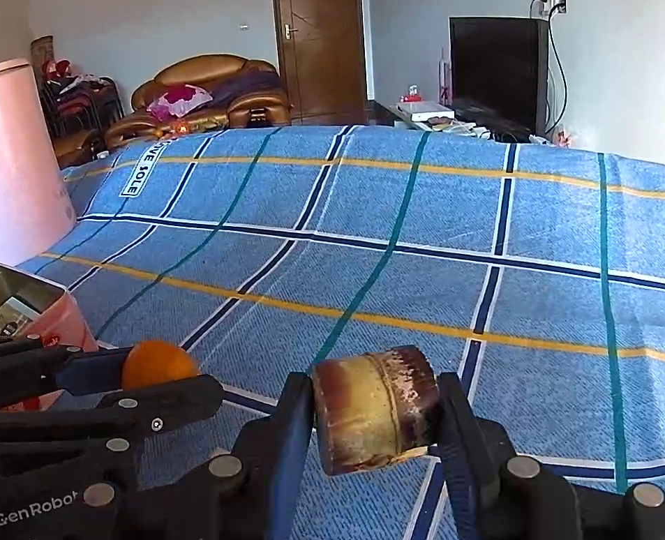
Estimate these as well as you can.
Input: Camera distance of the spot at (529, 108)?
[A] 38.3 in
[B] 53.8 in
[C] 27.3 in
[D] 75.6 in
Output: B
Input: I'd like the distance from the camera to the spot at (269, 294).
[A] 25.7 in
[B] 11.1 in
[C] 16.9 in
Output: B
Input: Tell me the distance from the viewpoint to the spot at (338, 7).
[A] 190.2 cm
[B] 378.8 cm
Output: B
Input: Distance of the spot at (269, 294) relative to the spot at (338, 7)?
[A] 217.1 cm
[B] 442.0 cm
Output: B
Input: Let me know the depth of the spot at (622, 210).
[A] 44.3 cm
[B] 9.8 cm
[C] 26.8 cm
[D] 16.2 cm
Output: C
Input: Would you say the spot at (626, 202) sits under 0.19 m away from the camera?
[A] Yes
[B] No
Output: B
